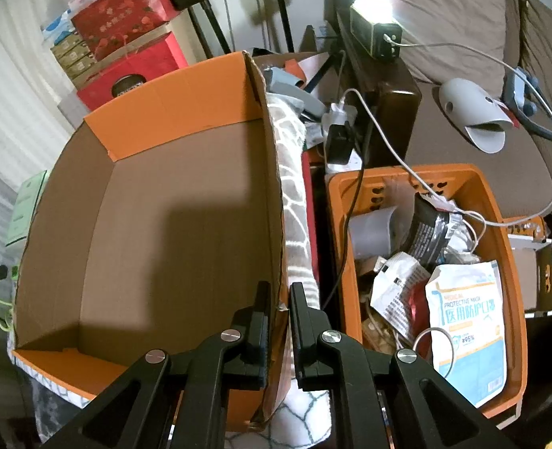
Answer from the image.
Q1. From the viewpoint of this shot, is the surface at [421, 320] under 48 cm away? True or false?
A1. True

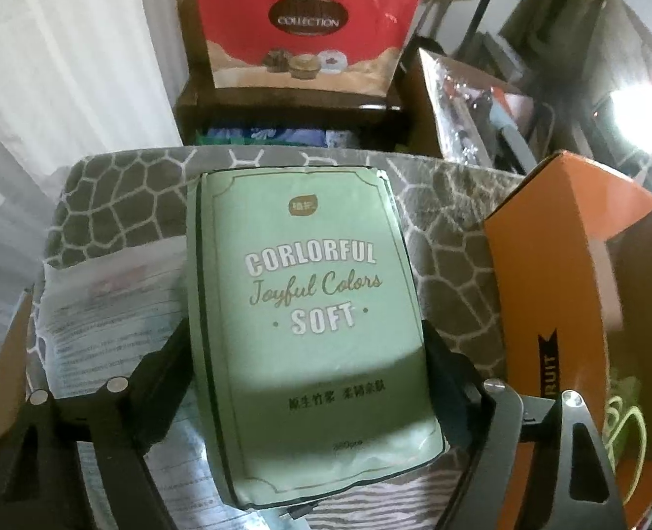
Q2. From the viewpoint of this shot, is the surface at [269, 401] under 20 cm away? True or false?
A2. True

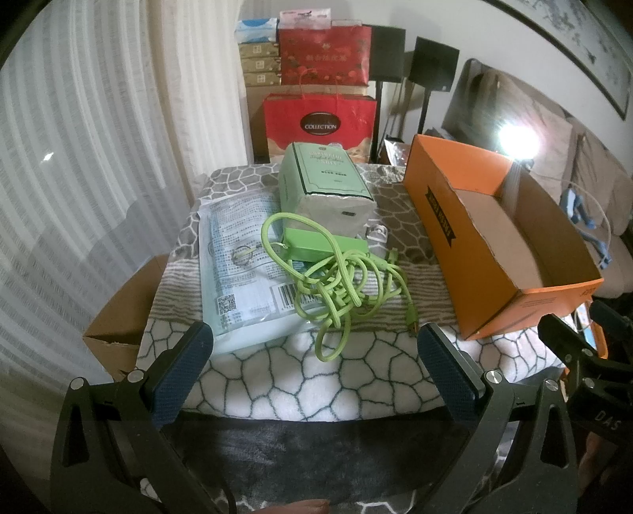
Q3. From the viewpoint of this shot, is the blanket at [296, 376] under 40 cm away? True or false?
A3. True

